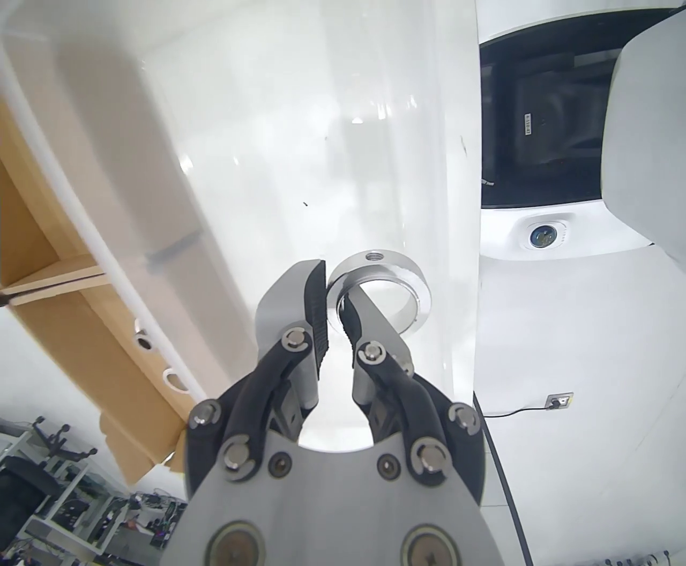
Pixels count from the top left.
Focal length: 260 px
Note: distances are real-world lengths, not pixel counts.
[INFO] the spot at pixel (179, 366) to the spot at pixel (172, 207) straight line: 0.125 m
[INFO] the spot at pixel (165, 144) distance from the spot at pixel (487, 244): 0.617 m
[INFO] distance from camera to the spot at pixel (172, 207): 0.199 m
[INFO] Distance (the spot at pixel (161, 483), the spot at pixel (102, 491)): 1.236 m
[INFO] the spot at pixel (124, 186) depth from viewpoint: 0.161 m
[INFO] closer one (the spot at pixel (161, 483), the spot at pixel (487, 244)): The spot at pixel (487, 244)
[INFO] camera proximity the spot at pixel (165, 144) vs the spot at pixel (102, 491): The spot at pixel (165, 144)
